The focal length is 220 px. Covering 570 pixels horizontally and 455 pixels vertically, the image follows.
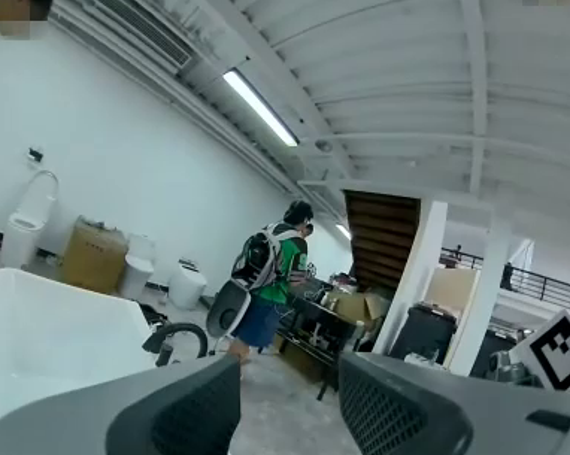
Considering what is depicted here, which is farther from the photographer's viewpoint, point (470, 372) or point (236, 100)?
point (236, 100)

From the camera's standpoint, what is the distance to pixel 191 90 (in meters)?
3.013

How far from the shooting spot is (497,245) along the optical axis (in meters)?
1.856

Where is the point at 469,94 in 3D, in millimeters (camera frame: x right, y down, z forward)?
(1481, -1123, 1389)

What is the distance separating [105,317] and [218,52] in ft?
8.875

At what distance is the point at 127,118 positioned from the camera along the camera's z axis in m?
2.483

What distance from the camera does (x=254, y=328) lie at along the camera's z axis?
1.631 meters

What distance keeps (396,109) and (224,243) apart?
3248mm

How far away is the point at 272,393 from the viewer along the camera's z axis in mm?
1739

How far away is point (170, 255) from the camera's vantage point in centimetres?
323.8

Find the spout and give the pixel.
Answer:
(176,339)

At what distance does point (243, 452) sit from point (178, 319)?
6.112 ft

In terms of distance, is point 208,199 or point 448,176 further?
point 208,199

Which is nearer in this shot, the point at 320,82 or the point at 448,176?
the point at 320,82

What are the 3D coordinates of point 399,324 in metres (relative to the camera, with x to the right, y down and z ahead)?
(1.519, 1.274, 2.616)

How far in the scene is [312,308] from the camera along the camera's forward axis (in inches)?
100.44

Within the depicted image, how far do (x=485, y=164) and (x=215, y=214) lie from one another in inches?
149.12

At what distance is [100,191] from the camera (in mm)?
2416
